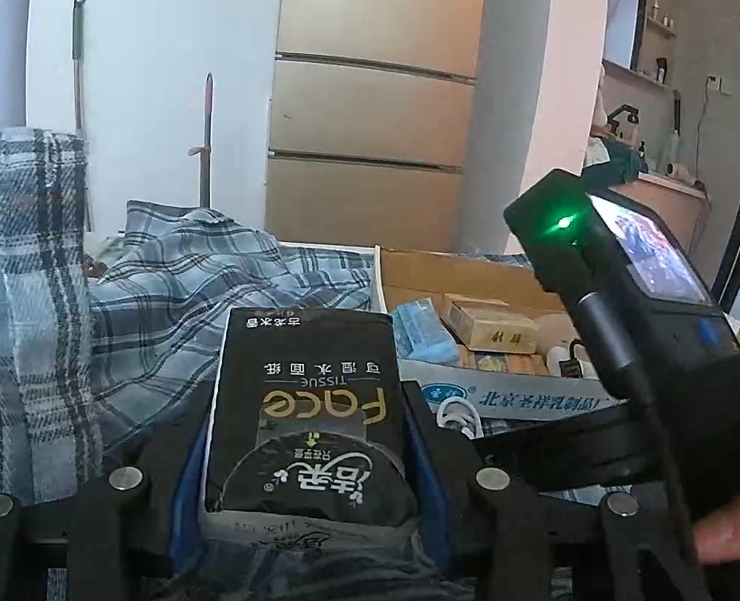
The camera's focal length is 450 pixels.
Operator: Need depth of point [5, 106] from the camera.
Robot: The z-distance from the camera to point [5, 106] is 2.212 m.
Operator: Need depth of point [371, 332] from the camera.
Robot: The z-distance from the camera to point [371, 332] is 0.119 m.
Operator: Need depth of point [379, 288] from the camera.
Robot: The z-distance from the camera to point [379, 288] is 0.344 m.
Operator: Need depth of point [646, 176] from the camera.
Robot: The z-distance from the camera to point [646, 176] is 1.412 m.
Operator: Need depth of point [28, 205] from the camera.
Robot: The z-distance from the camera to point [28, 205] is 0.083 m.
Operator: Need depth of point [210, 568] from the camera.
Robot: The z-distance from the camera to point [210, 568] is 0.155 m.
